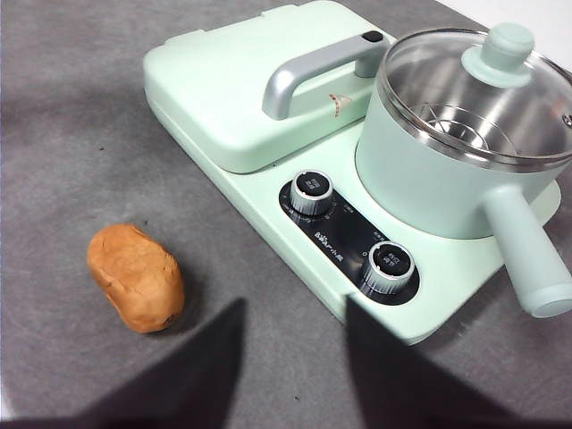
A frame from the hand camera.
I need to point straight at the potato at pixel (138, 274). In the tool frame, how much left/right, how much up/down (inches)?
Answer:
Left: 4.3 in and down: 2.8 in.
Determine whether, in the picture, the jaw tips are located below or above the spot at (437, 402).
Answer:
Above.
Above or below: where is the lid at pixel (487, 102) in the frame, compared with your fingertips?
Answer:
Above.
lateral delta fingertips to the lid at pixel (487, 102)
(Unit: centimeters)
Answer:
Right: 13.5 cm.
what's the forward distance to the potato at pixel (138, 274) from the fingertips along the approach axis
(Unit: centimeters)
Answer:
~14.7 cm.
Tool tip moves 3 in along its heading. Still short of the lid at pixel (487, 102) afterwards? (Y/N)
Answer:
Y.
